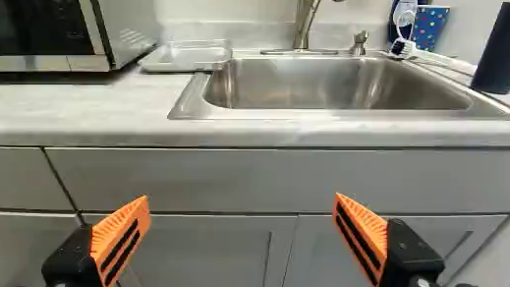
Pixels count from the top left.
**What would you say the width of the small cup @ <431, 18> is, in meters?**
Roughly 0.081 meters.

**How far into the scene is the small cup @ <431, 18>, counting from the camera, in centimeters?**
Close to 66.4 centimeters.

